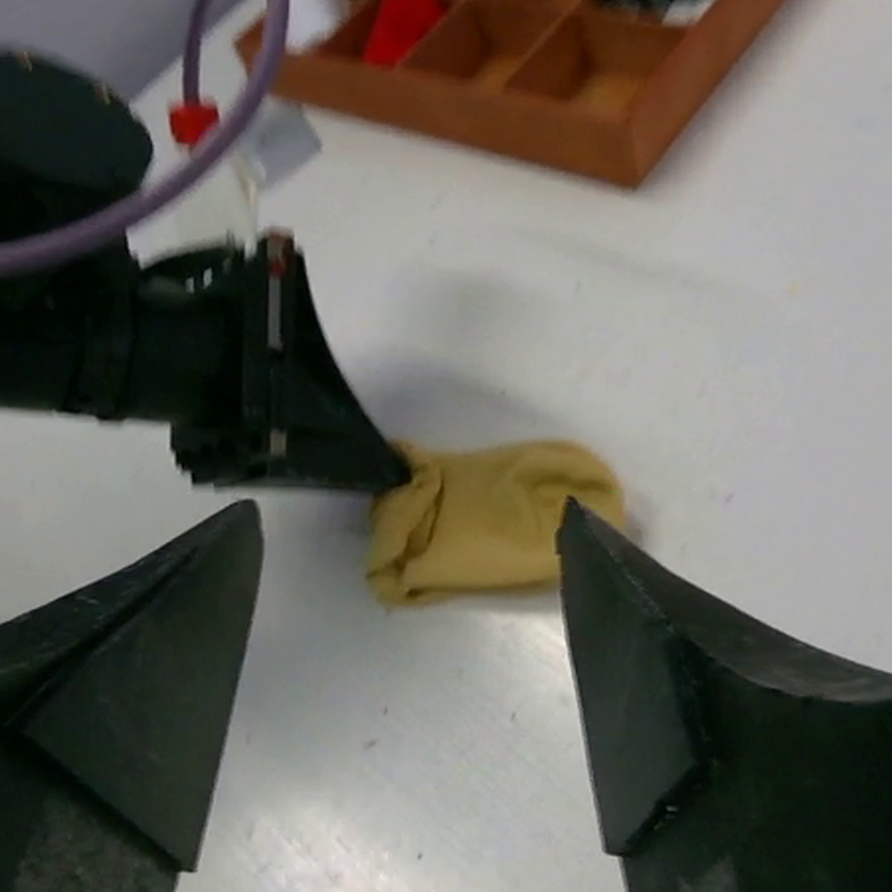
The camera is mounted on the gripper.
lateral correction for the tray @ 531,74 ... right 2.4 inches
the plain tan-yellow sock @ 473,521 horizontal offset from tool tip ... right 0.8 inches
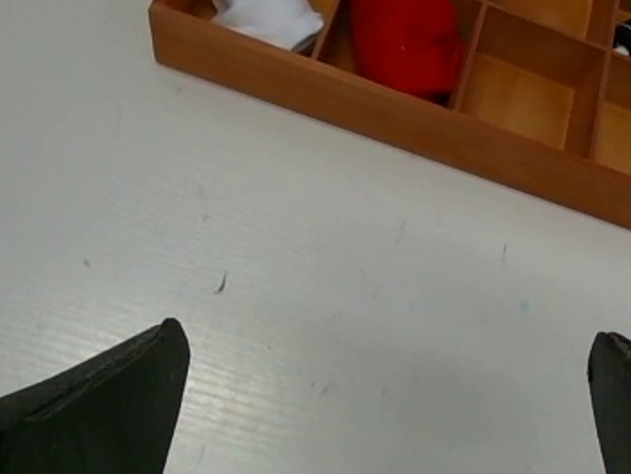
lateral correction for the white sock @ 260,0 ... left 3.2 inches
